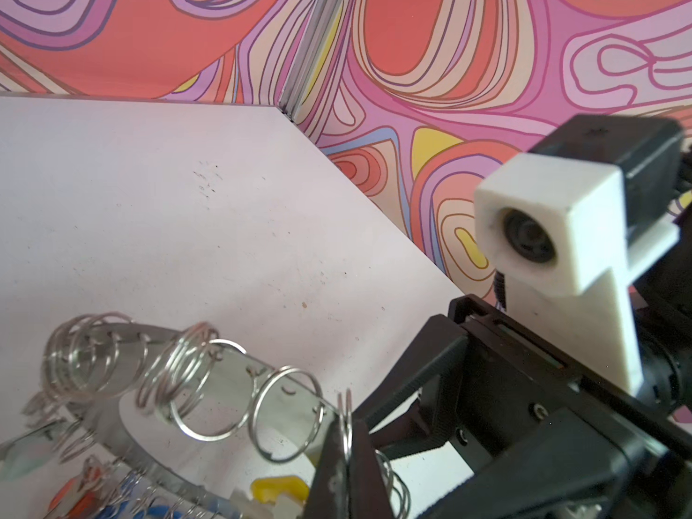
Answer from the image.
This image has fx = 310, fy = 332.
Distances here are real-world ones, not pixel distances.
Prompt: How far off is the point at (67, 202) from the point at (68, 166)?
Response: 54 millimeters

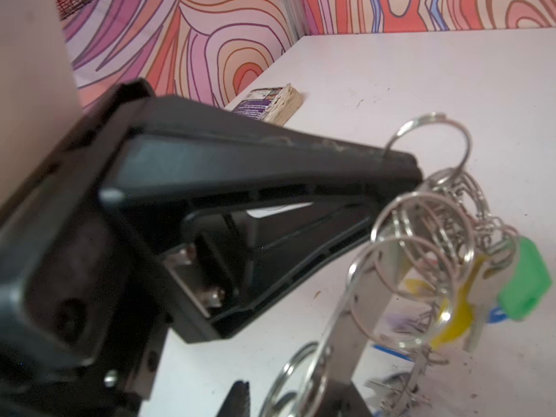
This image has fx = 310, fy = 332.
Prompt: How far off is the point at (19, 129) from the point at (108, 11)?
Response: 602 millimeters

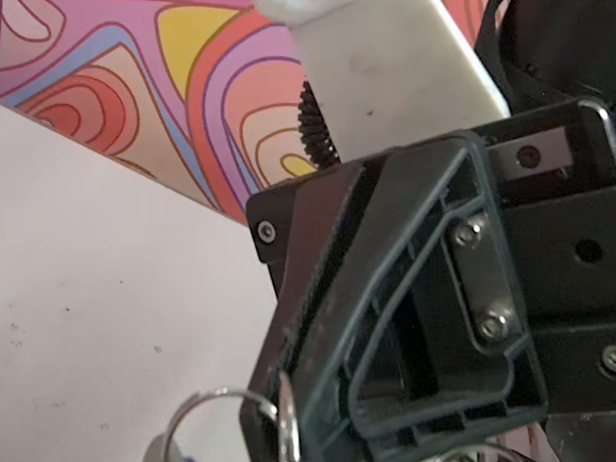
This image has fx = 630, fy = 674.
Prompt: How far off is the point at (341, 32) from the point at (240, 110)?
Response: 548 millimeters

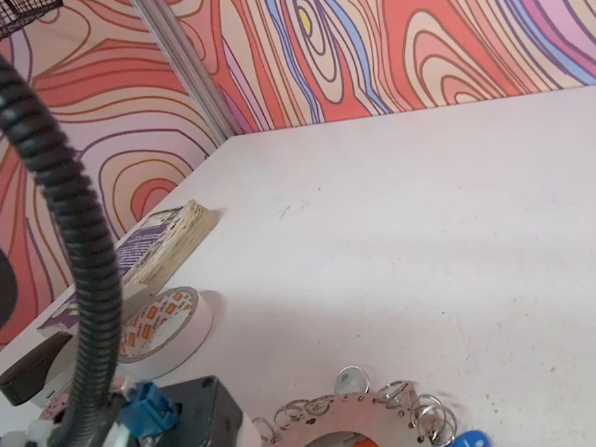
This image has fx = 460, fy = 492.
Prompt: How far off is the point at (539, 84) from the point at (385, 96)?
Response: 230 millimeters

